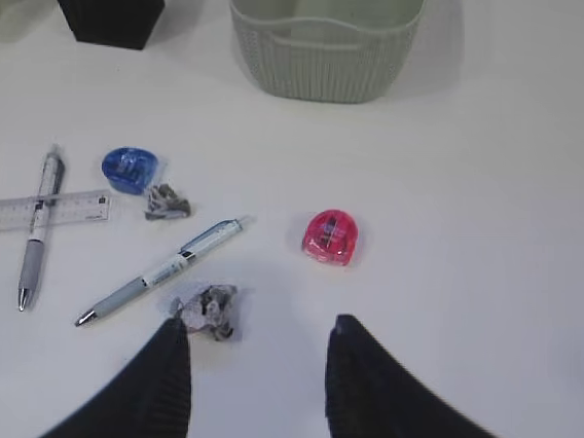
Query: Suppose you drive the end effector forward by 18 centimeters. Would you still come up short of the basket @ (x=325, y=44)?
Result: Yes
Query: How far ahead of the fingertips is the pink sharpener, measured along the gripper's pointing direction, in centimeters? Leave out the unit.
Result: 22.8
Query: What's the horizontal offset of the basket from the tool tip in this view, in centimeters? Leave out the unit. Use signs: + is right.
Result: 5.9
Query: How far left/right must the TCP travel to sit in line with the pink sharpener, in centimeters? Leave out the unit. Count right as positive.
Result: 5.9
Query: As seen by the hand camera, should the hand move up or down to line up on the basket?
Result: up
